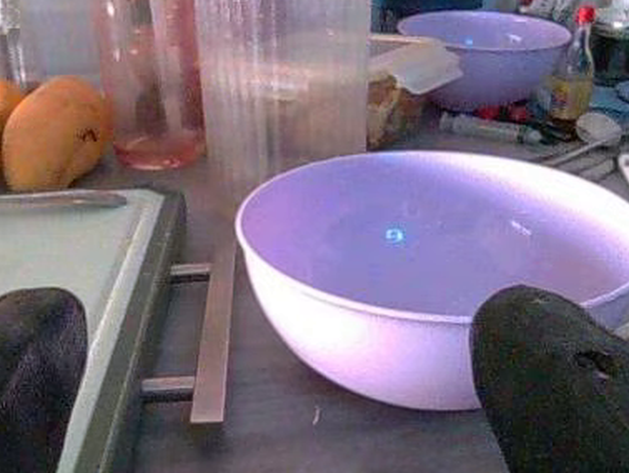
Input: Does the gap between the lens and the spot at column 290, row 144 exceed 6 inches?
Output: yes
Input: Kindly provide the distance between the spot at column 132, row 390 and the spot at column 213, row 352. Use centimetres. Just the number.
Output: 3.5
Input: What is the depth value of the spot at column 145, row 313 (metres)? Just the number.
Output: 0.267
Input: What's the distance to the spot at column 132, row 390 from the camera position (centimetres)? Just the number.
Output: 22.5
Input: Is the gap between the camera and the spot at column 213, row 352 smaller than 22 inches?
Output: yes
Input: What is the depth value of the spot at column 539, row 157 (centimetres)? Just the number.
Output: 48.0
